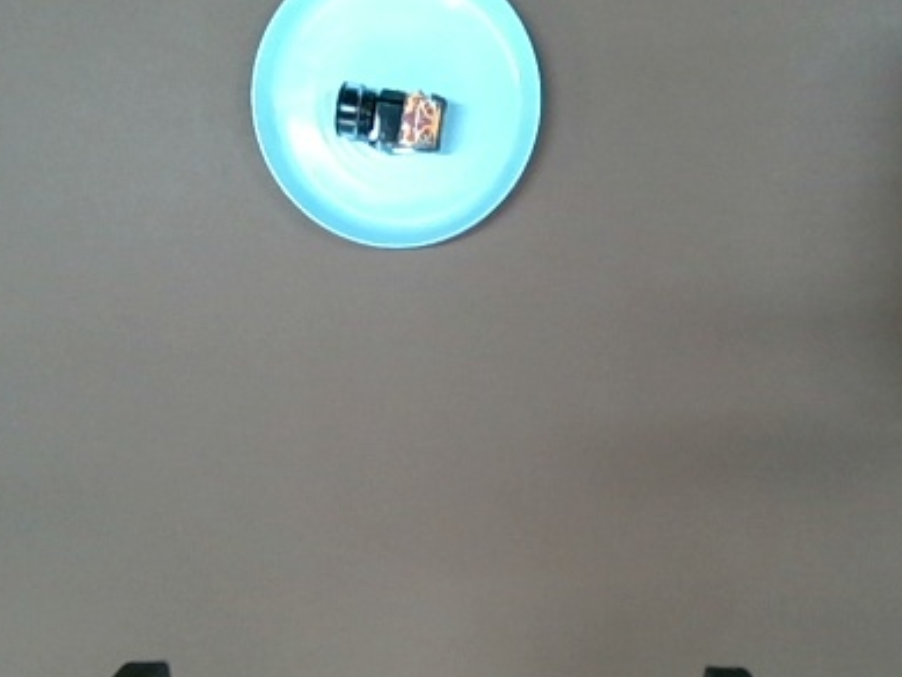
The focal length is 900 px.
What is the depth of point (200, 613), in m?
0.663
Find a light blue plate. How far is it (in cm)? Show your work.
Pixel: (406, 19)
Edge pixels: (251, 97), (539, 97)
Span in pixels = 539 - 251 = 288 px
Real span ~ 18.5 cm
Depth = focal length * real span / span in pixels = 900 * 18.5 / 288 = 57.8 cm
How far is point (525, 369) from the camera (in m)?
0.618
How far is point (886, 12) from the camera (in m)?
0.565
